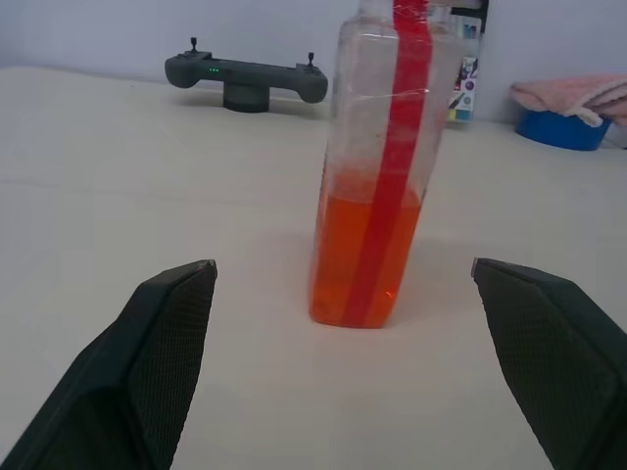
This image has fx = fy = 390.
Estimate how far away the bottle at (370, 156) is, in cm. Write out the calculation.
Actual size ≈ 4.3 cm
Opposite edges: (326, 147), (432, 169)
Apparent size = sqrt((432 - 326)^2 + (169 - 147)^2) = 108 px
Depth = focal length * actual size / apparent size = 390 * 4.3 / 108 = 15.5 cm
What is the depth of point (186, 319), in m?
0.08
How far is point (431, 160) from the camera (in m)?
0.15
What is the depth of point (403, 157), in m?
0.15
